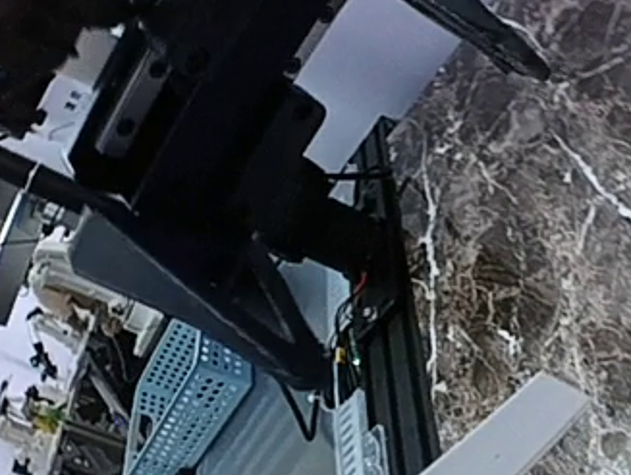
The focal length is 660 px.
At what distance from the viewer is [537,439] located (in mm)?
81

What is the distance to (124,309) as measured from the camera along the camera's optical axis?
4.753 ft

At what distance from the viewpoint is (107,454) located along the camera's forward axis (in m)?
3.38

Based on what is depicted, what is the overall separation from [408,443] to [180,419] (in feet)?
1.48

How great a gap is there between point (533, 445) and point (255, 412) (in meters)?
0.72

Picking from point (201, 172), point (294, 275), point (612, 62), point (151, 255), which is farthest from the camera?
point (294, 275)

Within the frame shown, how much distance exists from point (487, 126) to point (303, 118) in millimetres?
376

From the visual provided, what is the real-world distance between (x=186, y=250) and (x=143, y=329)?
1333 millimetres

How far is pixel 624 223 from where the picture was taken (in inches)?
13.99

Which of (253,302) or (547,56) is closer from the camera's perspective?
(253,302)

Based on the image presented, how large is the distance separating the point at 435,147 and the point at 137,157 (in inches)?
18.29

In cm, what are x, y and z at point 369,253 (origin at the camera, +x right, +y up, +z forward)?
(5.1, -1.5, 62.1)

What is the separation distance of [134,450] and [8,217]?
0.42 meters

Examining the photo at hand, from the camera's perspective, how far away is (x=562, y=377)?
35.2cm

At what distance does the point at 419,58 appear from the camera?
722 millimetres

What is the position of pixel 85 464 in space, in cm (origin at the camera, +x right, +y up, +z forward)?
(-125.5, -120.2, 328.7)

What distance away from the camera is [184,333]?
1007mm

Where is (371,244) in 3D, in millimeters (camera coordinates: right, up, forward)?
(53, -6, 623)

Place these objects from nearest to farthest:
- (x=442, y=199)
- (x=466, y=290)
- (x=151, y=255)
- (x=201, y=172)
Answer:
(x=151, y=255) < (x=201, y=172) < (x=466, y=290) < (x=442, y=199)

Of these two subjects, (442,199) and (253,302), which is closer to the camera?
(253,302)

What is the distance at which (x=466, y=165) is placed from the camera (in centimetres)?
55.6

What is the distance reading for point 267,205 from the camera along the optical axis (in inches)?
8.55

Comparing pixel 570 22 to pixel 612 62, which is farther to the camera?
pixel 570 22
